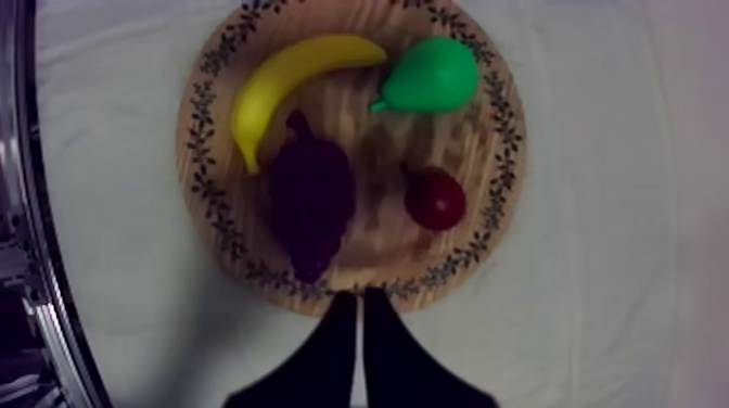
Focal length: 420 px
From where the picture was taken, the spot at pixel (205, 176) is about 0.318 m away.
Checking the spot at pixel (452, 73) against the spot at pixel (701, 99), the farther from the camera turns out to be the spot at pixel (701, 99).
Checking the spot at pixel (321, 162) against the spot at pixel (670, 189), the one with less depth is the spot at pixel (321, 162).
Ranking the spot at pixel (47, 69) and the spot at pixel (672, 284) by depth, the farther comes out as the spot at pixel (672, 284).
